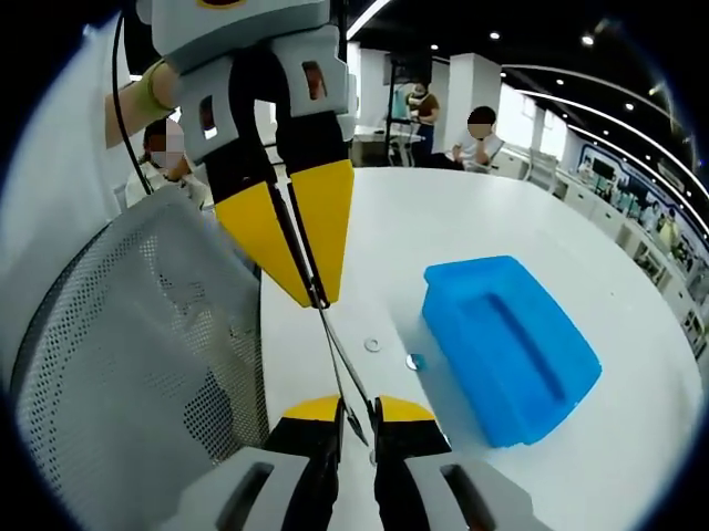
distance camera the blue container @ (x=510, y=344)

7.5 inches.

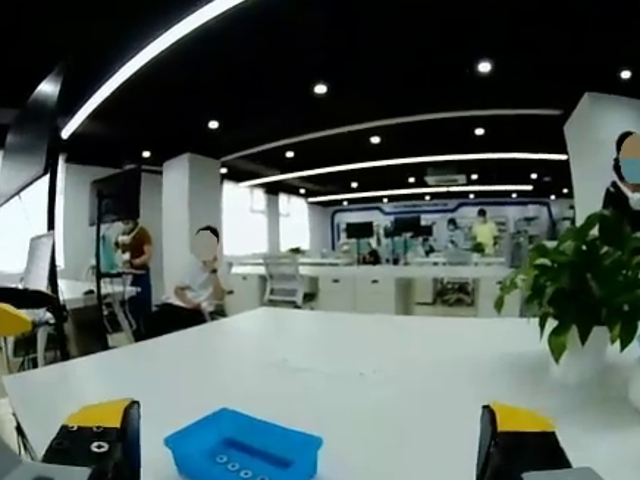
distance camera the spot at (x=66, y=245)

124.7 inches.

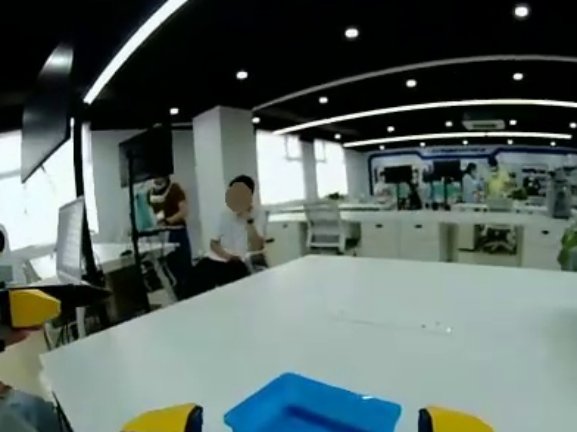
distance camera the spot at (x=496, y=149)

164.2 inches.

